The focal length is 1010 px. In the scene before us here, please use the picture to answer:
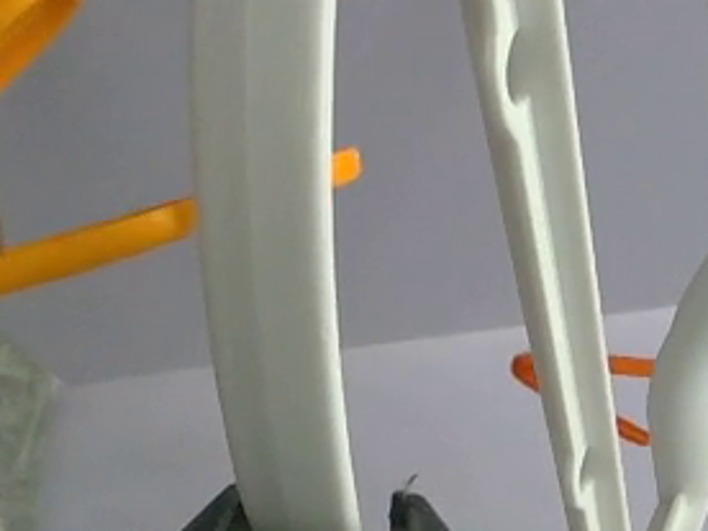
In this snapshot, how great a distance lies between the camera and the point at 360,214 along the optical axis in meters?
0.649

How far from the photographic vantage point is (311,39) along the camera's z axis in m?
0.101

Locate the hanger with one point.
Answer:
[265, 283]

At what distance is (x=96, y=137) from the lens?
0.578 meters

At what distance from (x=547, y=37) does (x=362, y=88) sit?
1.352ft

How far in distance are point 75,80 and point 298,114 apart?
0.465 meters

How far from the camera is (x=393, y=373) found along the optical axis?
0.769 meters

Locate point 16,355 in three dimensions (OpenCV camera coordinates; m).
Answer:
(-0.258, 0.069, 0.768)

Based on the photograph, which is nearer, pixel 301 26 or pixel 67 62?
pixel 301 26

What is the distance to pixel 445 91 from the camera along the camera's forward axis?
0.560m

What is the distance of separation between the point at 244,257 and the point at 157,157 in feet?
1.647

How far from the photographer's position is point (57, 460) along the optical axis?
797 mm

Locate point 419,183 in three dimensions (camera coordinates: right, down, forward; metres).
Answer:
(0.040, -0.049, 0.625)

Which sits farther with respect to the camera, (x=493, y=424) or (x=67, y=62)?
(x=493, y=424)

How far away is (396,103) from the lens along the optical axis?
0.566 metres

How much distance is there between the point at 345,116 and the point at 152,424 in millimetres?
345

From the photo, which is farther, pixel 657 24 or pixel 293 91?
pixel 657 24

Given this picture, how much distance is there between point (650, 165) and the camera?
60.6 centimetres
